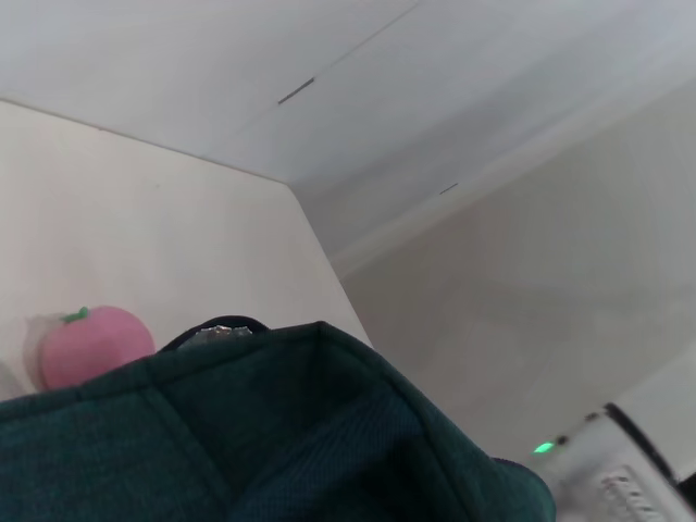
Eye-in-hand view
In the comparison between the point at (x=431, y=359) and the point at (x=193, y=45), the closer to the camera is the point at (x=193, y=45).
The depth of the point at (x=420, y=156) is 3.3 ft.
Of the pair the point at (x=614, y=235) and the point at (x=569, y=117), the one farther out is the point at (x=614, y=235).
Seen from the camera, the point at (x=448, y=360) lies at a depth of 5.1 ft.
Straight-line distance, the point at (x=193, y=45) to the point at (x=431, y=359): 3.9 ft.
